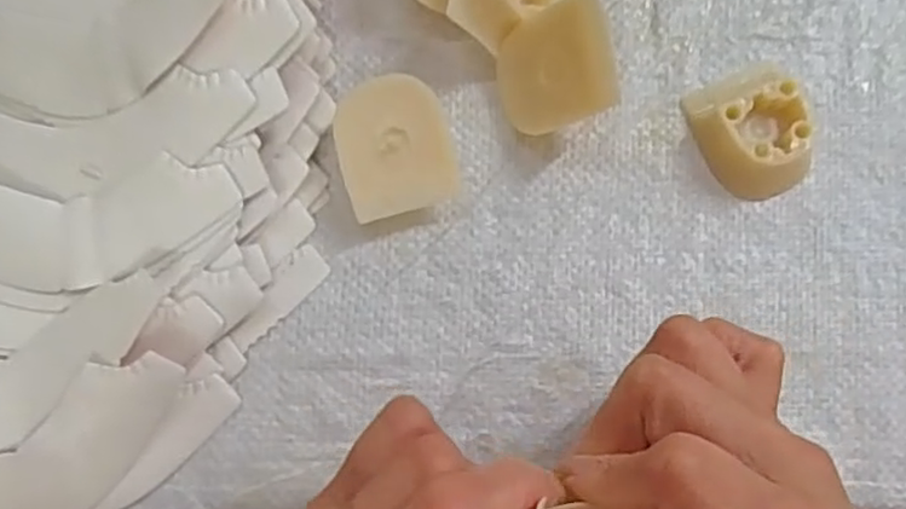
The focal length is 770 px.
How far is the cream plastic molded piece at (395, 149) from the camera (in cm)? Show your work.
Endpoints: (375, 77), (411, 213)
Actual size: about 5.0 cm
Size in the image = sqrt((411 - 375)^2 + (213 - 77)^2) = 141 px
Distance = focal length * actual size / size in the image = 770 * 5.0 / 141 = 27.3 cm
